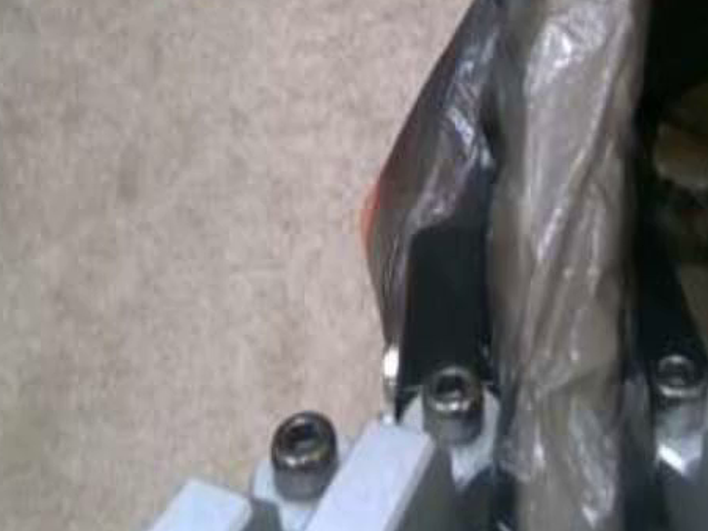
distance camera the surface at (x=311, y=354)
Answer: roughly 53.2 centimeters
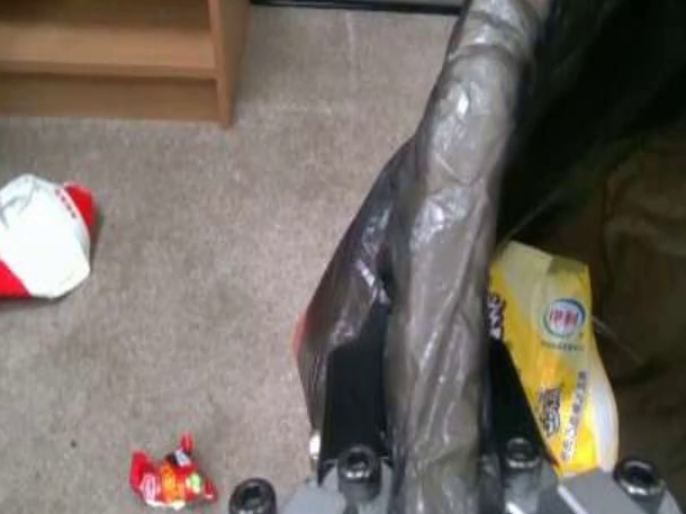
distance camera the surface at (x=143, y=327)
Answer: roughly 55.4 centimeters
